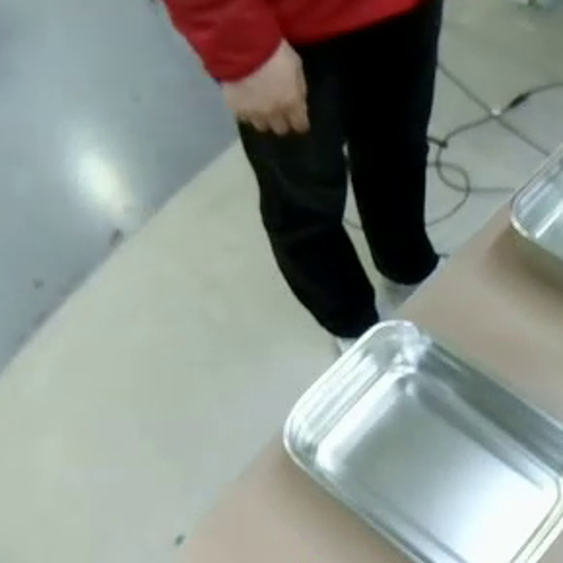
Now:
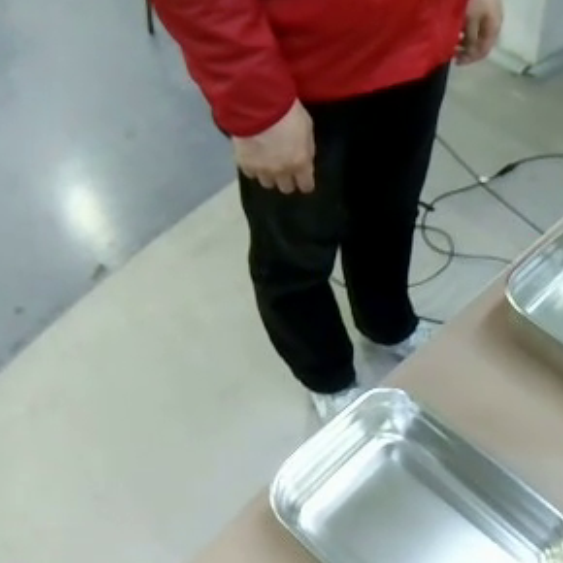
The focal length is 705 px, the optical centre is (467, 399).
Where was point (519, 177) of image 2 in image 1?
[532, 108]
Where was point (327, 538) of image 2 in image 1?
[345, 476]
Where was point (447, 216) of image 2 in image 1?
[461, 151]
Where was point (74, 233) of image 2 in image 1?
[88, 202]
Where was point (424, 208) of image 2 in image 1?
[436, 144]
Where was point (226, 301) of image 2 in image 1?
[244, 254]
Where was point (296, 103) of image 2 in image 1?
[282, 45]
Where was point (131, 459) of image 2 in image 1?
[160, 418]
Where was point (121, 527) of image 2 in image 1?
[155, 486]
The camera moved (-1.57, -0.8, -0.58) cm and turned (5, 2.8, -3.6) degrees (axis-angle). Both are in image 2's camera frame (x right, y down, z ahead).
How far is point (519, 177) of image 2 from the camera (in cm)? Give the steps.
Same point in image 1: (532, 108)
Lens distortion: too large to triangulate
Estimated depth ≈ 194.6 cm
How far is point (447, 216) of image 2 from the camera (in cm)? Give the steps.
Same point in image 1: (461, 151)
Lens distortion: too large to triangulate
Estimated depth ≈ 185.9 cm
